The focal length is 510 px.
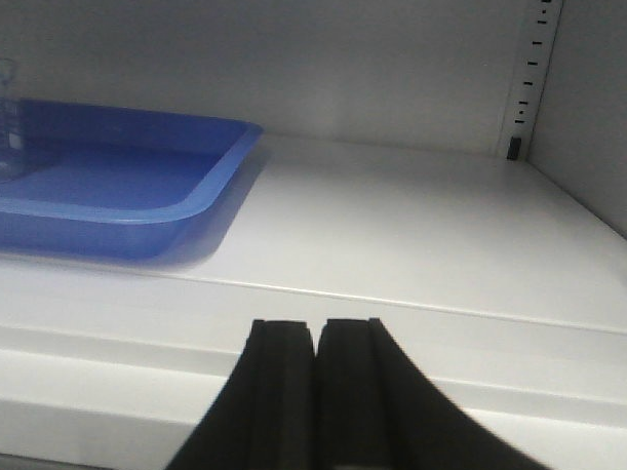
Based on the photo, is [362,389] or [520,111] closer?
[362,389]

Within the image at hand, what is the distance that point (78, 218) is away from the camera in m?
0.227

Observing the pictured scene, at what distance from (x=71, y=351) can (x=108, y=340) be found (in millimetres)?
13

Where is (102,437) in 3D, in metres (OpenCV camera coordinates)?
(-0.067, 0.065, 0.165)

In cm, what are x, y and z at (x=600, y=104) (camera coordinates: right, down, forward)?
(23.4, -10.7, 41.3)

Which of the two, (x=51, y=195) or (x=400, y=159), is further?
(x=400, y=159)

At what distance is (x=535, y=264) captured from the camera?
0.978ft

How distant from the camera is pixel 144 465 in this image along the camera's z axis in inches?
6.65

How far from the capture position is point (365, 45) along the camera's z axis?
1.754 feet

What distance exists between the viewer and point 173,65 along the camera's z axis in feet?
1.816

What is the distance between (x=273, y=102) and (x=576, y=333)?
1.359 ft

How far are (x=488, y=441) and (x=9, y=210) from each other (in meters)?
0.228

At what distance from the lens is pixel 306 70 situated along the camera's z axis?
1.793 ft

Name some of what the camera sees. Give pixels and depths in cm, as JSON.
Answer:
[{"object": "tray", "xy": [121, 213], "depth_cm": 23.0}]

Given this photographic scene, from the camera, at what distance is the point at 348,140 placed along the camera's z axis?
22.46 inches

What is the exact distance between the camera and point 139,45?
54.9 centimetres

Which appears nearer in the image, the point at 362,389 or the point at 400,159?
the point at 362,389

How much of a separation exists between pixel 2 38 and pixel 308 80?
33.8 centimetres
